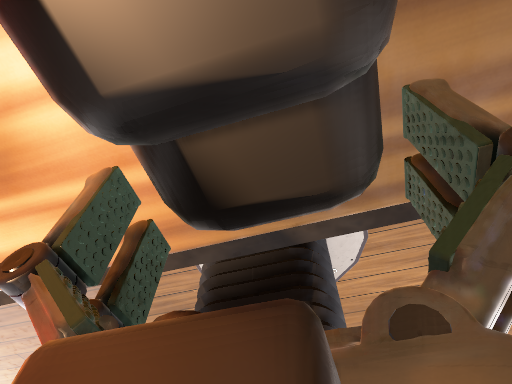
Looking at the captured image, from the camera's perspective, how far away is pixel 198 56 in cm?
3.5

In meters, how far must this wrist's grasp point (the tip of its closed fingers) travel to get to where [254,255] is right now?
0.57

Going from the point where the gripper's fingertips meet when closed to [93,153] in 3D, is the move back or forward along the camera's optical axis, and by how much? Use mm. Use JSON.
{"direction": "forward", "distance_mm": 146}

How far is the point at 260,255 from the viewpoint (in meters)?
0.69

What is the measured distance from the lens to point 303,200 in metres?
0.06

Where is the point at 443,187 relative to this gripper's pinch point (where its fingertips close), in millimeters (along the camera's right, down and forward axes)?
(59, 3, -28)

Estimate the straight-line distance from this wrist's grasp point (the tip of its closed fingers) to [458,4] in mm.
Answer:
195

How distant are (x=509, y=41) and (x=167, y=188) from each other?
0.28 metres

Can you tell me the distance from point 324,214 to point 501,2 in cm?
20.8

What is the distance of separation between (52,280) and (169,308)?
1.76 metres

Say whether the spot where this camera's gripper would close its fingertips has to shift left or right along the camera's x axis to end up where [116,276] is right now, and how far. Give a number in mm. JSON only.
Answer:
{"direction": "left", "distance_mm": 58}

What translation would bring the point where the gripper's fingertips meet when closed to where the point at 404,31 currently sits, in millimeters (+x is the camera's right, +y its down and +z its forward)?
(100, -108, 88)

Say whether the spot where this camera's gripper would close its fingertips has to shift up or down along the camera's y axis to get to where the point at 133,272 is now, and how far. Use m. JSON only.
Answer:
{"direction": "down", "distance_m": 0.037}

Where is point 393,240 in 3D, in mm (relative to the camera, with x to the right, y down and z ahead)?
(596, 210, 1384)

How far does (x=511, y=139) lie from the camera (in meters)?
0.07

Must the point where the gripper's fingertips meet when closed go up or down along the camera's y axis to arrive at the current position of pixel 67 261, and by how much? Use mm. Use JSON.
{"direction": "down", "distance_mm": 26}

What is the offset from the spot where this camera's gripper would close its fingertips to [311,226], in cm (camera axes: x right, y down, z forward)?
(6.5, 4.8, 26.3)

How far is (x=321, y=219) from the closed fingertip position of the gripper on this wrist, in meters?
0.20

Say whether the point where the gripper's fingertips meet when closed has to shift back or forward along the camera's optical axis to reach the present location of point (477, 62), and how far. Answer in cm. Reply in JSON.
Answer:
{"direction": "forward", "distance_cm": 10.0}

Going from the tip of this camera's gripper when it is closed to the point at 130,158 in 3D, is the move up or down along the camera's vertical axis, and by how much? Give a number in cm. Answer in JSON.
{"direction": "up", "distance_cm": 2.5}
